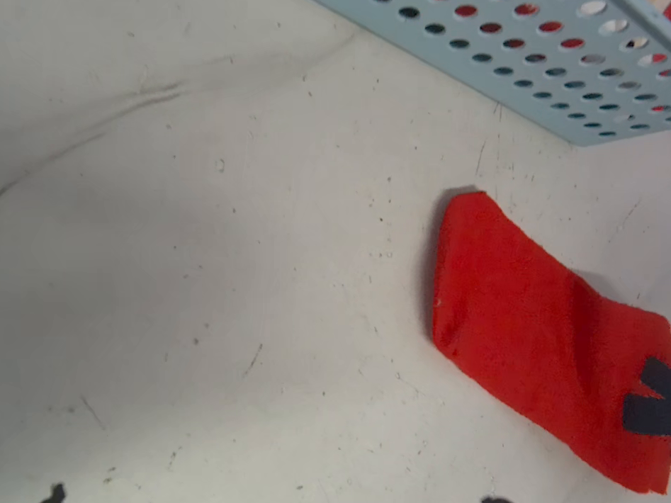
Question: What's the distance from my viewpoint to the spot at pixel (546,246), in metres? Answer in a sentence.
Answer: Relative to the camera, the spot at pixel (546,246) sits at a depth of 0.280 metres.

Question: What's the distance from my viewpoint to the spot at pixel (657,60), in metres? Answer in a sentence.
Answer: Relative to the camera, the spot at pixel (657,60) sits at a depth of 0.210 metres.

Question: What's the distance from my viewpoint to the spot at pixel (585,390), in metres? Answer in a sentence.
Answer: Relative to the camera, the spot at pixel (585,390) sits at a depth of 0.268 metres.

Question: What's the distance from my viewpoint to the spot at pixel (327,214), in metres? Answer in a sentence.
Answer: Relative to the camera, the spot at pixel (327,214) sits at a depth of 0.194 metres.

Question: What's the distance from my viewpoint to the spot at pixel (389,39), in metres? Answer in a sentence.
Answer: Relative to the camera, the spot at pixel (389,39) sits at a depth of 0.217 metres.

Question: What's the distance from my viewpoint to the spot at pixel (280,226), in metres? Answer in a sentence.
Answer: Relative to the camera, the spot at pixel (280,226) sits at a depth of 0.181 metres.

